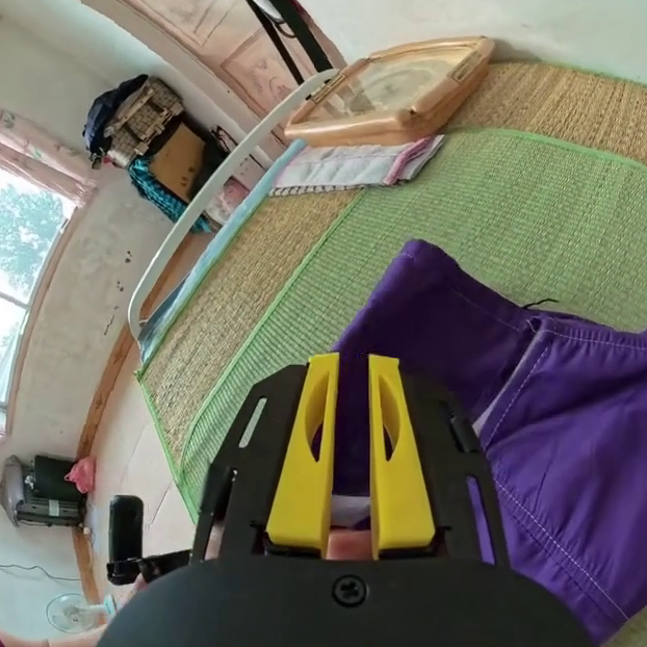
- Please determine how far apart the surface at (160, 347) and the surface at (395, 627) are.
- 695 millimetres
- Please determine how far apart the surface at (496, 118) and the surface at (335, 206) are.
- 291 millimetres
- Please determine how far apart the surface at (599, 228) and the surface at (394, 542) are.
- 333 millimetres
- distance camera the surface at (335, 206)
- 456 millimetres
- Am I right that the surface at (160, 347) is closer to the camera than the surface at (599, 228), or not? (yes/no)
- no
